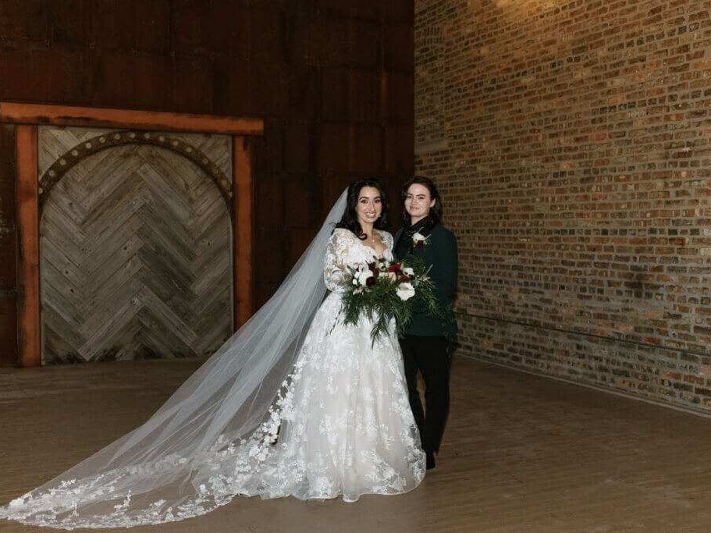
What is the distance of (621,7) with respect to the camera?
7.09m

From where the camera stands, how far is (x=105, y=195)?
8668 millimetres

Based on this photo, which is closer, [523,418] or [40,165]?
[523,418]

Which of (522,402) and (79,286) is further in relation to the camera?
(79,286)

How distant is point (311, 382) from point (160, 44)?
545 cm

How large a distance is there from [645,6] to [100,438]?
17.6 ft

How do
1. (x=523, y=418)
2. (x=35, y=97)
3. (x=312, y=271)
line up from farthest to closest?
(x=35, y=97)
(x=523, y=418)
(x=312, y=271)

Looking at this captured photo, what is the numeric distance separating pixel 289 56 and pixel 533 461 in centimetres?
594

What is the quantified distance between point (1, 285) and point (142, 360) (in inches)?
63.4

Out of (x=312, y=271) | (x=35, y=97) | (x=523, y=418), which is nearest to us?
(x=312, y=271)

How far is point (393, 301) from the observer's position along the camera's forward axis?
4.52 metres

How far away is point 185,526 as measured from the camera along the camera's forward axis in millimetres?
3879

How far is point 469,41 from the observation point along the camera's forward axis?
9.13 m

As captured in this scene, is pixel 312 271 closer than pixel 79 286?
Yes

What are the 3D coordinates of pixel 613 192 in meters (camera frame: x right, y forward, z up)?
(2.21, 7.21, 0.64)

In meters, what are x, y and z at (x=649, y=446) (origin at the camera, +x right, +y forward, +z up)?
(1.91, 5.48, -1.17)

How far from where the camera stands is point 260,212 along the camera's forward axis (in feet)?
30.9

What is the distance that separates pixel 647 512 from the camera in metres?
4.18

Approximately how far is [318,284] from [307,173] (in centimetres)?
481

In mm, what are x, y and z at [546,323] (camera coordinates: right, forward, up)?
(1827, 8027, -545)

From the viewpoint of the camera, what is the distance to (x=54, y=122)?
8.33 meters

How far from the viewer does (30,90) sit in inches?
325

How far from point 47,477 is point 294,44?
6.17m
